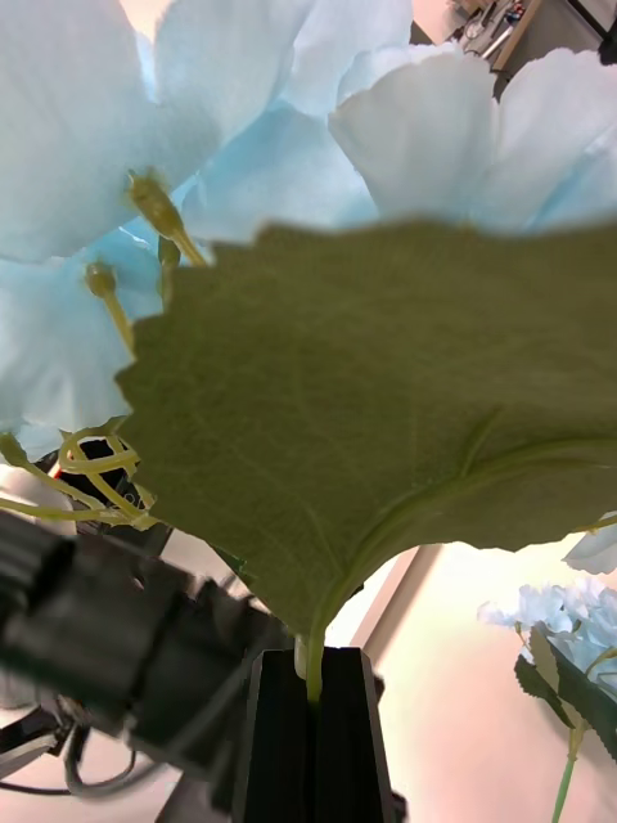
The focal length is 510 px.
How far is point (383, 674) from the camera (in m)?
0.580
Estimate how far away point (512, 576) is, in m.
0.498
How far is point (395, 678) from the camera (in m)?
0.563
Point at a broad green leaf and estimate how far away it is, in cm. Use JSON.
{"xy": [527, 678], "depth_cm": 39.4}
